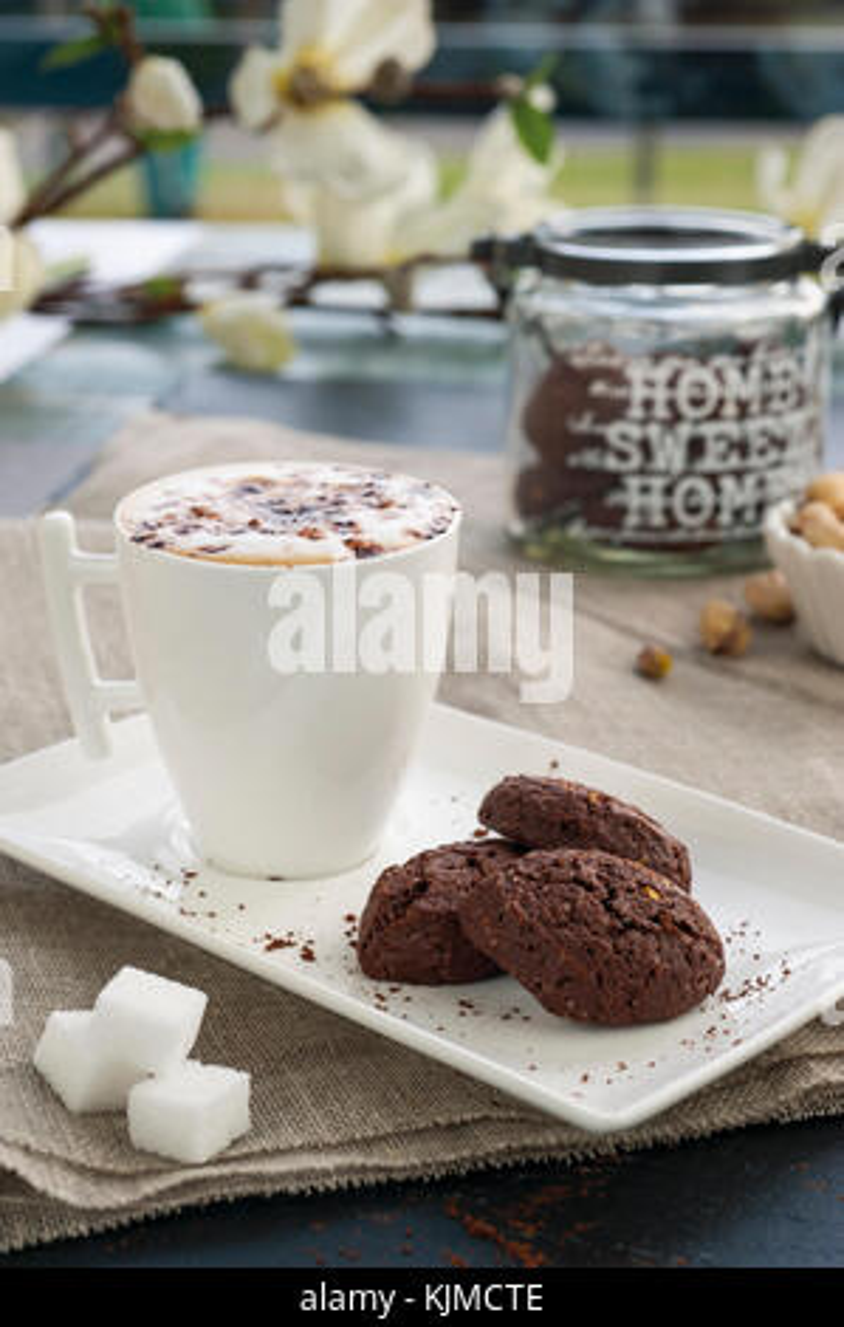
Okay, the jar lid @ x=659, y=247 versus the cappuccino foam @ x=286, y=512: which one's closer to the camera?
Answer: the cappuccino foam
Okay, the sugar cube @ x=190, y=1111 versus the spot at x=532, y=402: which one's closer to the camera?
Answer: the sugar cube @ x=190, y=1111
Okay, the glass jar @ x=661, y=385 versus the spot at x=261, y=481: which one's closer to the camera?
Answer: the spot at x=261, y=481
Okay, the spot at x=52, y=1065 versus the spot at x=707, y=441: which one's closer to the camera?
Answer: the spot at x=52, y=1065
